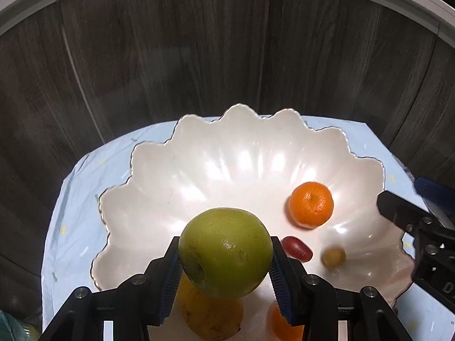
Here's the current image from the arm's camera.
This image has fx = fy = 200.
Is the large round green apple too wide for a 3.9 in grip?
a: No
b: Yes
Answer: a
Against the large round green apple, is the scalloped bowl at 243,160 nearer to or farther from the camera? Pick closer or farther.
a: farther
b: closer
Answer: a
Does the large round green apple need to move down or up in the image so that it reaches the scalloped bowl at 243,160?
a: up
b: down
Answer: a
